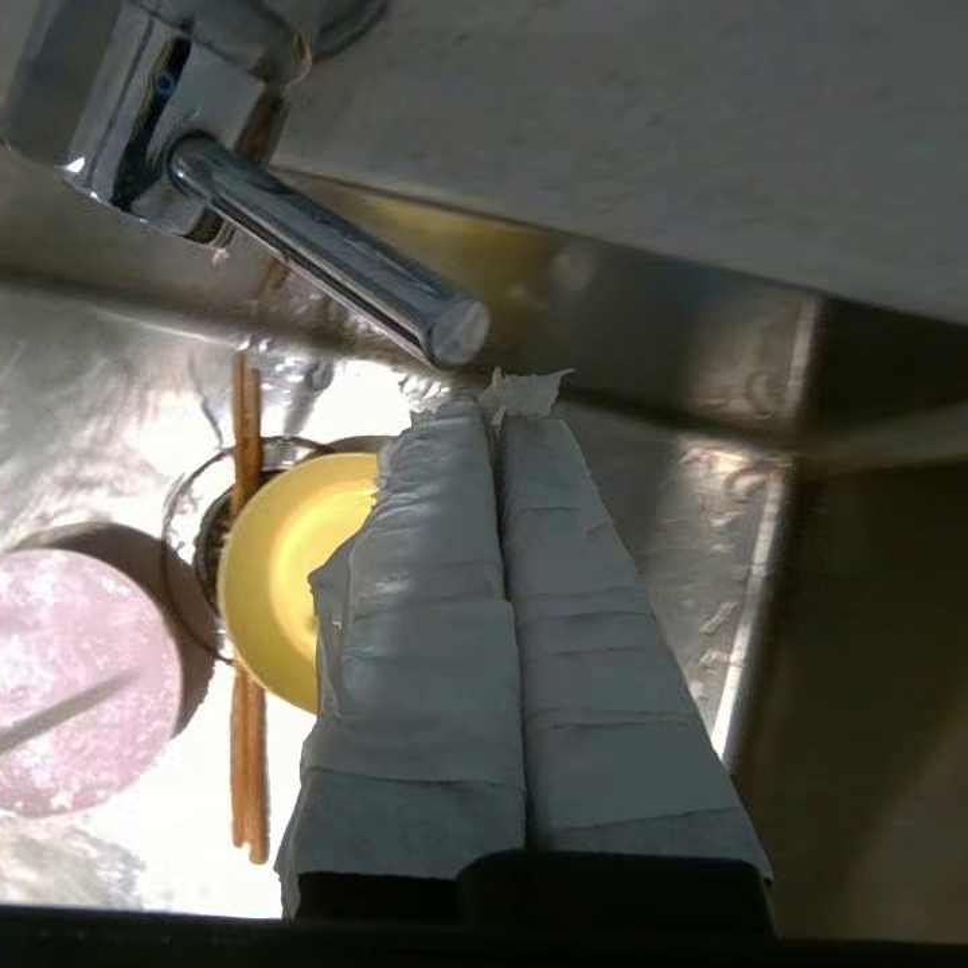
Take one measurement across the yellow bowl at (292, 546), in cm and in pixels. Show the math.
Actual span ≈ 11.1 cm
Edges: (256, 679), (316, 458)
Span in the image = √((316 - 256)² + (679 - 458)²) = 229 px
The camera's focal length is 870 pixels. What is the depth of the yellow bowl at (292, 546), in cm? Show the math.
Distance from the camera = focal length · actual span / span in the image = 870 · 11.1 / 229 = 42.2 cm
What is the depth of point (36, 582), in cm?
40.2
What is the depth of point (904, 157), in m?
0.22
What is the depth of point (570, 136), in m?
0.22
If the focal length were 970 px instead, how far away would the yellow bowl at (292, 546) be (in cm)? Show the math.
Distance from the camera = focal length · actual span / span in the image = 970 · 11.1 / 229 = 47.0 cm
